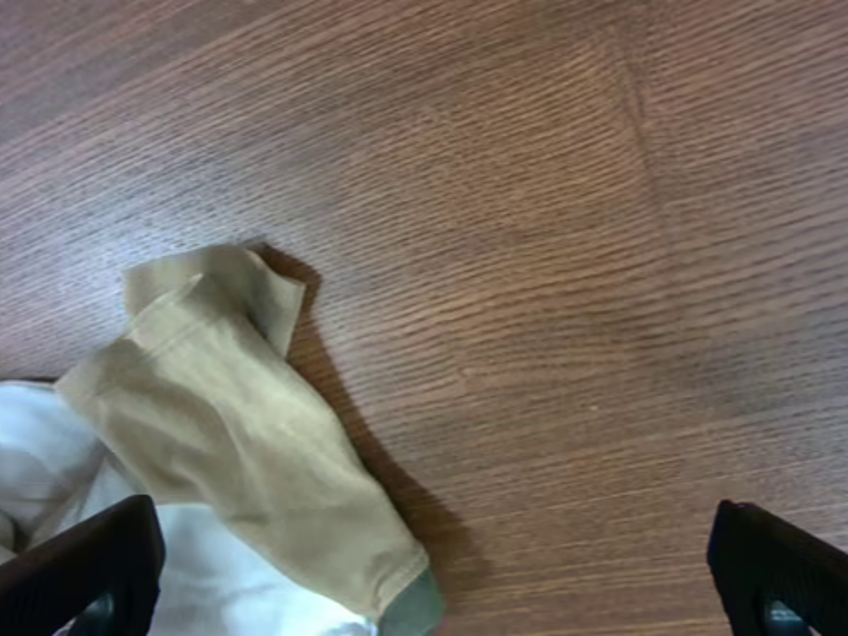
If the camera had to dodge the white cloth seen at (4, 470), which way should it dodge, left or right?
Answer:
Right
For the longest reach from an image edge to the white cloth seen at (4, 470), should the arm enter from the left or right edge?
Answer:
Right
